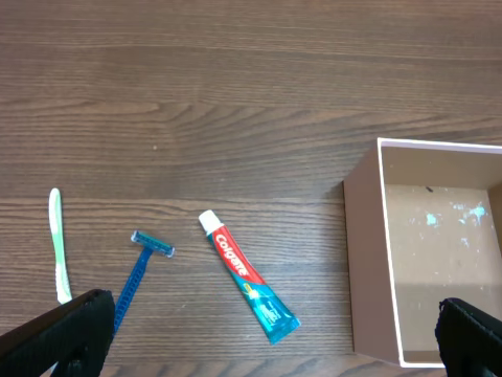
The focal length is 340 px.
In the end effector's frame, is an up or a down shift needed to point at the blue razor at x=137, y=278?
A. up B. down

B.

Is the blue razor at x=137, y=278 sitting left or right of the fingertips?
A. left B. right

A.

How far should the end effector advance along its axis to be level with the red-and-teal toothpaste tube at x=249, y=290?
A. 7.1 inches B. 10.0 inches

A.

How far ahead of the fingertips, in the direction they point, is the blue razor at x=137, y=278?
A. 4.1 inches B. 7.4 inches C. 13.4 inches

B.

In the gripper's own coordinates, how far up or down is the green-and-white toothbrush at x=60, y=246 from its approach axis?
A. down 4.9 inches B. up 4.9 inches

A.

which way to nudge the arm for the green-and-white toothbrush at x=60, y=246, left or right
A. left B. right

A.

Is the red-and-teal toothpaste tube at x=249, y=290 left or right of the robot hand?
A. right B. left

B.

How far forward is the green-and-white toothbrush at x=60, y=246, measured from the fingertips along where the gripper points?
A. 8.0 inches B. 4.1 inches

A.

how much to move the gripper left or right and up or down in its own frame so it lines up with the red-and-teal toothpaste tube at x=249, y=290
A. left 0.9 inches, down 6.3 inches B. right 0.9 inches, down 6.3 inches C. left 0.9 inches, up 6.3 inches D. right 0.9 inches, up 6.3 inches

A.

